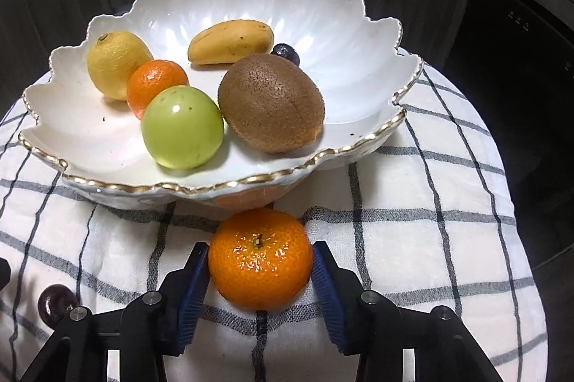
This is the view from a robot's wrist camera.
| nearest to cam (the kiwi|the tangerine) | the tangerine |
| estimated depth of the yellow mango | 7.6 inches |
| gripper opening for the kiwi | 2.1 inches |
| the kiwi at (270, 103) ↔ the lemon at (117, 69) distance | 4.8 inches |
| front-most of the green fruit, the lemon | the green fruit |
